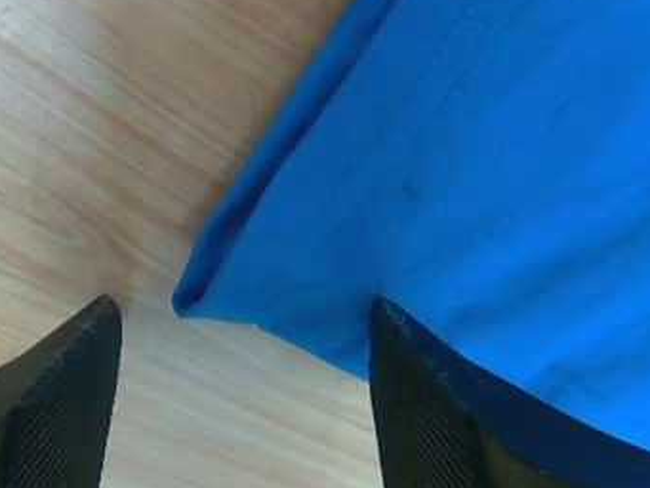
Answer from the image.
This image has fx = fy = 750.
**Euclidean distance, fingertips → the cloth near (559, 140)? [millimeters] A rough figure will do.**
69 millimeters

